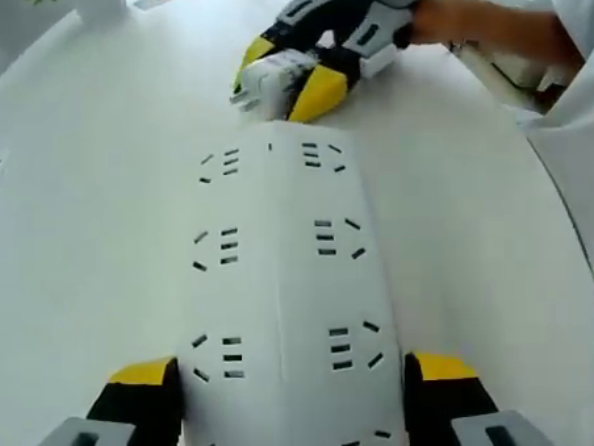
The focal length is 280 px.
<question>At what distance from the camera does the spot at pixel (387, 167) appear? In millimeters, please. Roughly is fine.</question>
<answer>167 mm</answer>
<question>At what distance from the camera does the power strip at (279, 296) appear? In millimeters, please. Roughly is fine.</question>
<answer>99 mm</answer>
<question>At what distance from the camera does the spot at pixel (413, 174) appear? In millimeters, please. Roughly is fine.</question>
<answer>165 mm</answer>
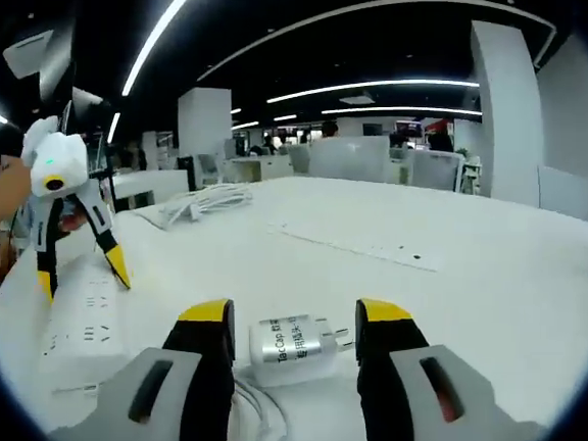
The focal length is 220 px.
<question>At what distance from the camera does the charger at (293, 339) appear? In millimeters, please. Roughly is fine.</question>
<answer>103 mm</answer>
<question>At what distance from the camera does the spot at pixel (236, 144) appear? In millimeters, please. Roughly is fine.</question>
<answer>4018 mm</answer>
<question>At what distance from the camera does the spot at pixel (224, 124) appear? In millimeters, please. Roughly is fine.</question>
<answer>4293 mm</answer>
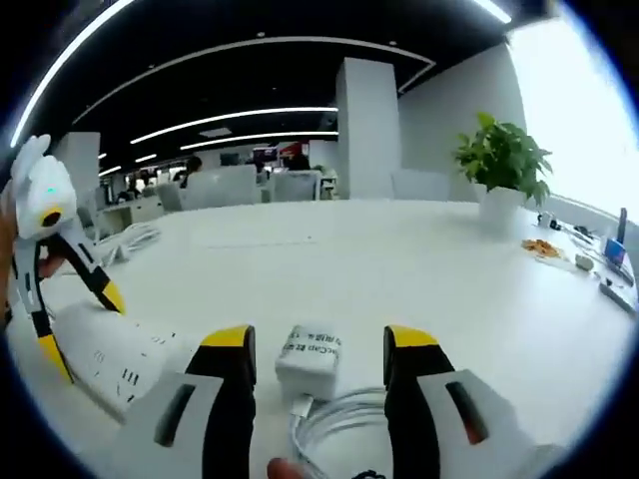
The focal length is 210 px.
<question>At what distance from the camera does the charger at (311, 360) appear? In millimeters, please. Roughly is fine.</question>
<answer>96 mm</answer>
<question>At what distance from the camera does the spot at pixel (202, 239) appear? In millimeters, please. Roughly is fine.</question>
<answer>441 mm</answer>
<question>At what distance from the camera does the spot at pixel (346, 295) appear? In millimeters, please. Roughly is fine.</question>
<answer>219 mm</answer>
